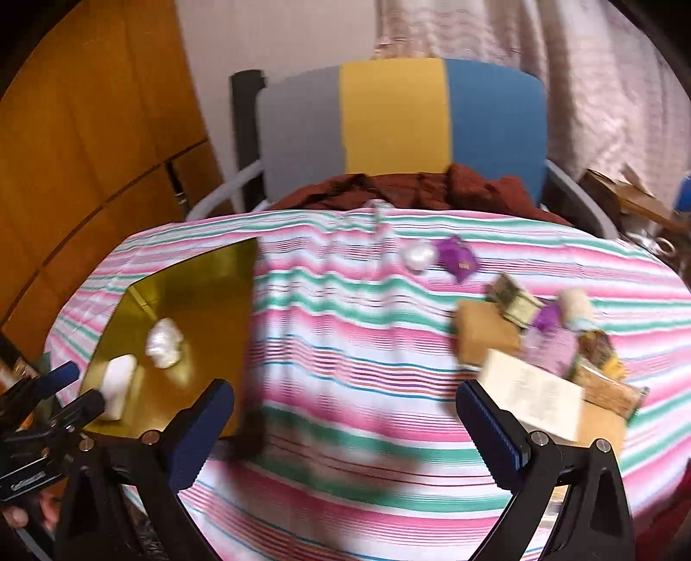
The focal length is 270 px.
> What's the camera's distance to point (x=198, y=190)? No need to be exact.
Approx. 119 cm.
> What's the distance to point (x=495, y=372) from the camera position? No need to be exact.
Approx. 17 cm.
> Estimate the camera's range to point (x=368, y=229). No need to be exact.
Approx. 41 cm.
> If you stretched a string from point (x=278, y=282) straight to point (x=181, y=243), how long would it be? No need to be exact.
Approx. 36 cm.
